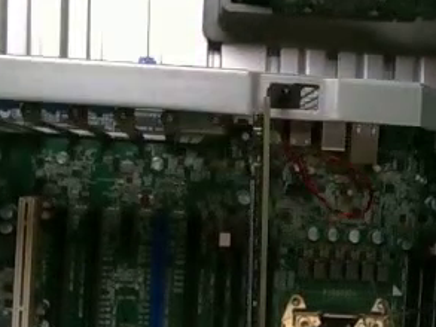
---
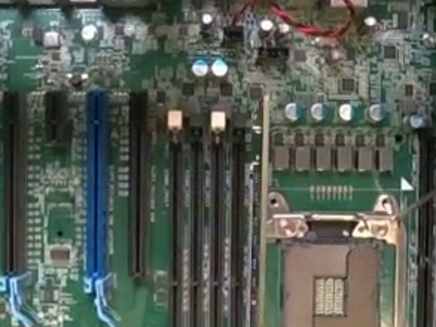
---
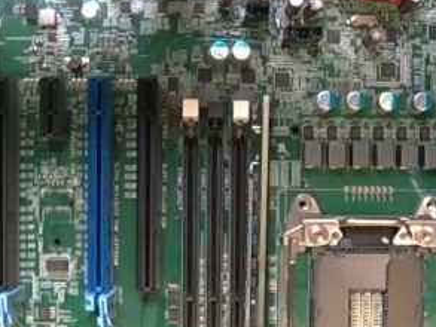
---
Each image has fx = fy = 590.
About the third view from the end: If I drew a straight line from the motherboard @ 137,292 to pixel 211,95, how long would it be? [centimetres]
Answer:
I'd say 18.8 centimetres.
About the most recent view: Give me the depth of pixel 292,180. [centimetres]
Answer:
It's 25.6 centimetres away.
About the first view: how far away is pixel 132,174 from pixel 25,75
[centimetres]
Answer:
I'd say 16.1 centimetres.
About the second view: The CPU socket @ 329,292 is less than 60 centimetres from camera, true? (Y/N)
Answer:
Y
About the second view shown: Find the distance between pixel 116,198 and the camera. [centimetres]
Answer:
The depth is 29.2 centimetres.
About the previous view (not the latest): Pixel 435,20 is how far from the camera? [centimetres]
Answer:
It's roughly 29.8 centimetres from the lens.
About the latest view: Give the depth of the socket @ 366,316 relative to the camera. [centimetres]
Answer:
25.6 centimetres or so.
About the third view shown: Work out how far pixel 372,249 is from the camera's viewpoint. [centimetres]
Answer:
Estimated at 25.5 centimetres.
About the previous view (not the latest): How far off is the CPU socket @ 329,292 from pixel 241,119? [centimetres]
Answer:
Just about 9.8 centimetres.
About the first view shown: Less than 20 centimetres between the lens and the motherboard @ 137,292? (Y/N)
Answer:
N
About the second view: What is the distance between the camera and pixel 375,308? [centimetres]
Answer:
Pixel 375,308 sits about 29.4 centimetres away.
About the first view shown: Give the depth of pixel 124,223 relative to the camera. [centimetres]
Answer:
About 36.4 centimetres.
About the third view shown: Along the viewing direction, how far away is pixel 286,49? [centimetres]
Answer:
The camera is 25.7 centimetres from pixel 286,49.
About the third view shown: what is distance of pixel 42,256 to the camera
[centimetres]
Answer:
The camera is 25.2 centimetres from pixel 42,256.
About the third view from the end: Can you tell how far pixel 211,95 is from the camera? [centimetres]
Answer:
I'd say 21.9 centimetres.
